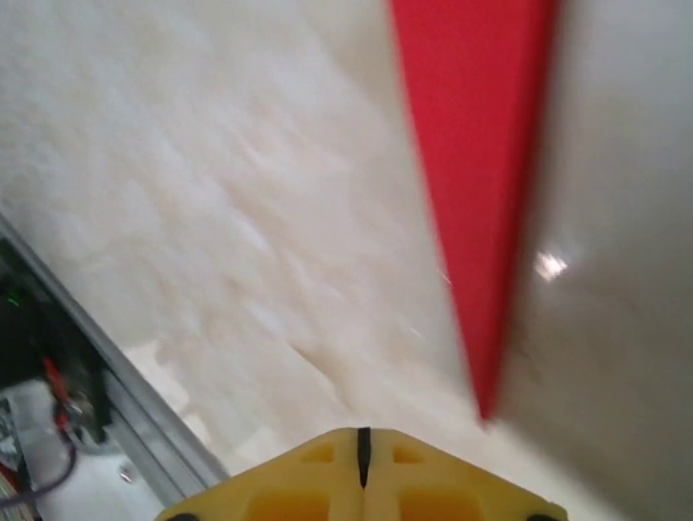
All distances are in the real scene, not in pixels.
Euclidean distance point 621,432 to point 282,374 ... 0.097 m
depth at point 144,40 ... 0.162 m
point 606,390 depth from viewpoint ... 0.082 m
